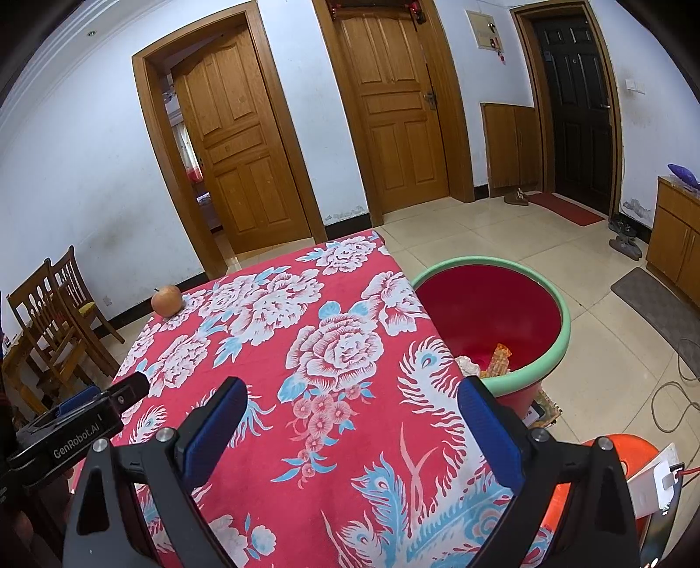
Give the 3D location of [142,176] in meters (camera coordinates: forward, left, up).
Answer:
(1.315, 1.478, 0.906)

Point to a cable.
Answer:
(673,389)

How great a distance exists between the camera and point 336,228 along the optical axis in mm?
1962

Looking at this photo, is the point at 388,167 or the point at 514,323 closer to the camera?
the point at 514,323

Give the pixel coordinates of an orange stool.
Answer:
(630, 454)

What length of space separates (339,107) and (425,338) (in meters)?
1.813

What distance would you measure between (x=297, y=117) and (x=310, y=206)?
66.3 cm

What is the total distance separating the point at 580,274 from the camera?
1.033m

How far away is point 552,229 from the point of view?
1.450 metres

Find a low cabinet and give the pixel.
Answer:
[678,231]

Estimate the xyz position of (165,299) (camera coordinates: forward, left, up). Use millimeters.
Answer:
(448, 373, 9)

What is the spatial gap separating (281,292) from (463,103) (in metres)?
2.208

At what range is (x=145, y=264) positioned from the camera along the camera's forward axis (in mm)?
1661

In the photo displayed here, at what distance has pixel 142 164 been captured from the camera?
4.156 ft

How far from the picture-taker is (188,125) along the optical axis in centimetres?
155.4

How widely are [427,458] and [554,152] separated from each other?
3005mm

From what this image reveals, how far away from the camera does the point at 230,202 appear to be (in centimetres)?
200.1

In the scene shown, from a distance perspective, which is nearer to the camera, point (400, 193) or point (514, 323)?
point (514, 323)

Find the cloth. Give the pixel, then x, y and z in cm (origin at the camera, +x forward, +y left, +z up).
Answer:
(306, 437), at (21.5, 3.9, -11.8)

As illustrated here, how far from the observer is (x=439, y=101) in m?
1.710

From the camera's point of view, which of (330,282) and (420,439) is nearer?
(420,439)
